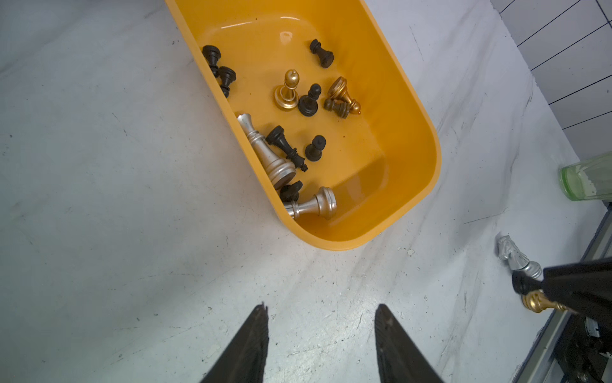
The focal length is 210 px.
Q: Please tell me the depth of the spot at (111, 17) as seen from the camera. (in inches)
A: 7 inches.
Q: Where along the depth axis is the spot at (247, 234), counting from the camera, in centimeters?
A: 18 centimeters from the camera.
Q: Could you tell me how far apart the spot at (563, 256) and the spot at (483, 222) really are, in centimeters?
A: Just about 18 centimeters.
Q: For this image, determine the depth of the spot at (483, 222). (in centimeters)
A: Somewhere near 29 centimeters.
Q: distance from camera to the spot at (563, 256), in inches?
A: Estimated at 13 inches.
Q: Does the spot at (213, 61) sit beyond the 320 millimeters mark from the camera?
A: No
